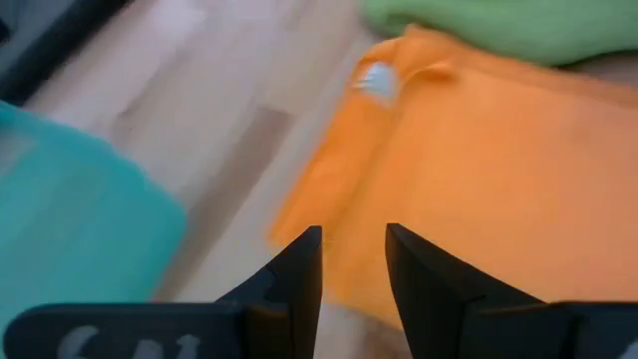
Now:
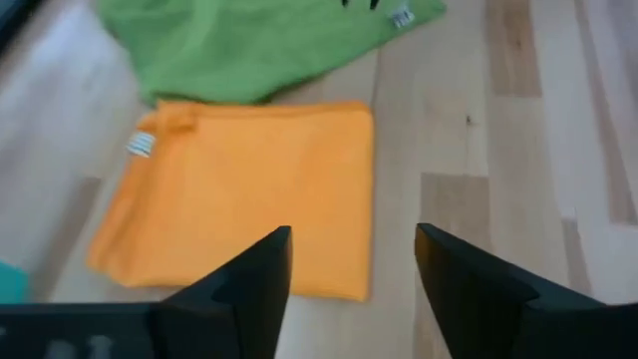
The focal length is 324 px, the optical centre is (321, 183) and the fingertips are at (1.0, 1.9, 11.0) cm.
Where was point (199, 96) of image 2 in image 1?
[465, 35]
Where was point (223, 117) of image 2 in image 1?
[504, 75]
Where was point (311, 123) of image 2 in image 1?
out of view
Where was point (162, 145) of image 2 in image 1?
[403, 89]
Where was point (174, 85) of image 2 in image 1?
[431, 10]
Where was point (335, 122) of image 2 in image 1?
out of view
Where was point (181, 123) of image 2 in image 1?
[439, 67]
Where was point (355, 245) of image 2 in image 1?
out of view
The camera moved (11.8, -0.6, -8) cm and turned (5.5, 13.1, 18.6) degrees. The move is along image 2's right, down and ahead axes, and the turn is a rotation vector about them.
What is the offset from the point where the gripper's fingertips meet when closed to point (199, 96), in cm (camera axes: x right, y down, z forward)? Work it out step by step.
Match in image 1: (465, 35)
Lens distortion: small
With the camera's turn undone = (465, 35) rotated by (-5.5, -13.1, -18.6) degrees = (337, 55)
Shift in x = 337 − 199 = 138 px
Pixels from centre = 337 − 321 = 16 px
Depth = (focal length × move right − pixels from centre × move ahead) ÷ shift = (324 × 11.8 − 16 × (-8)) ÷ 138 = (3823.2 − (-128)) ÷ 138 = 3951.2 ÷ 138 = 28.6 cm
Right of the camera = (x − centre x) × depth ÷ focal length = (199 − 321) × 28.6 ÷ 324 = -10.8 cm
Down from the camera = (y − centre y) × depth ÷ focal length = (96 − 183) × 28.6 ÷ 324 = -7.7 cm
Offset = (right, down, depth) − fingertips = (-10.8, -7.7, 28.6) − (1.0, 1.9, 11.0) = (-11.8, -9.6, 17.6) cm
Between the fingers? no
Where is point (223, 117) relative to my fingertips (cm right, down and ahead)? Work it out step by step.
Match in image 1: (504, 75)
Lens distortion: small
With the camera's turn undone = (504, 75) rotated by (-5.5, -13.1, -18.6) degrees = (380, 80)
Shift in x = 380 − 223 = 157 px
Pixels from centre = 380 − 321 = 59 px
Depth = (focal length × move right − pixels from centre × move ahead) ÷ shift = (324 × 11.8 − 59 × (-8)) ÷ 157 = (3823.2 − (-472)) ÷ 157 = 4295.2 ÷ 157 = 27.4 cm
Right of the camera = (x − centre x) × depth ÷ focal length = (223 − 321) × 27.4 ÷ 324 = -8.3 cm
Down from the camera = (y − centre y) × depth ÷ focal length = (117 − 183) × 27.4 ÷ 324 = -5.6 cm
Offset = (right, down, depth) − fingertips = (-8.3, -5.6, 27.4) − (1.0, 1.9, 11.0) = (-9.3, -7.5, 16.4) cm
Between the fingers? no
